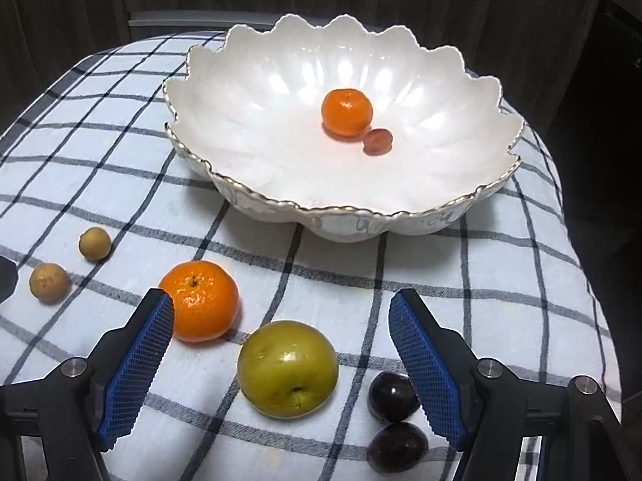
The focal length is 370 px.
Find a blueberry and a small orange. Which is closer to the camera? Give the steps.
Blueberry: pixel (397, 449), depth ~ 13.4 cm
Small orange: pixel (202, 292), depth ~ 18.2 cm
Comparison: 13.4 < 18.2
Answer: blueberry
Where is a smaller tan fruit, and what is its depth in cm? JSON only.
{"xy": [49, 282], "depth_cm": 19.4}
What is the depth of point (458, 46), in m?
0.638
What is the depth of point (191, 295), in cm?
18.0
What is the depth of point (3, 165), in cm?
29.1
